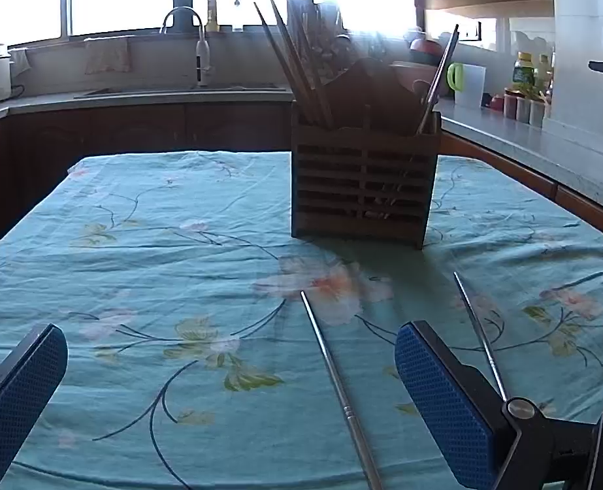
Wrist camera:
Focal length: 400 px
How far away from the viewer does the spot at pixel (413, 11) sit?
1.930 m
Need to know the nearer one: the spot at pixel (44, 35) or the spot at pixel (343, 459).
The spot at pixel (343, 459)
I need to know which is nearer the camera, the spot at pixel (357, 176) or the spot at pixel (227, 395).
The spot at pixel (227, 395)
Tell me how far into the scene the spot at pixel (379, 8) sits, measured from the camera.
1.903 m
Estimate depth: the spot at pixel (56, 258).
0.329 m
